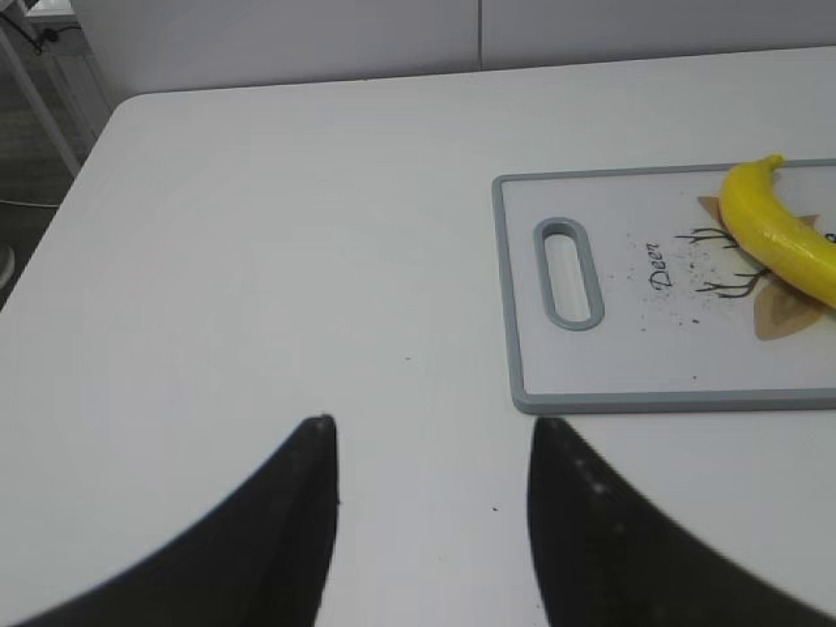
Should the TCP slide left or right to align with the handle?
A) right
B) left
Answer:
A) right
Sideways move to line up with the banana, please.
A) 22.9 centimeters left
B) 22.9 centimeters right
Answer:
B) 22.9 centimeters right
how far away is the handle from the camera in this shot
A) 25.5 centimeters
B) 49.8 centimeters
C) 13.1 centimeters
D) 97.1 centimeters
Answer:
B) 49.8 centimeters
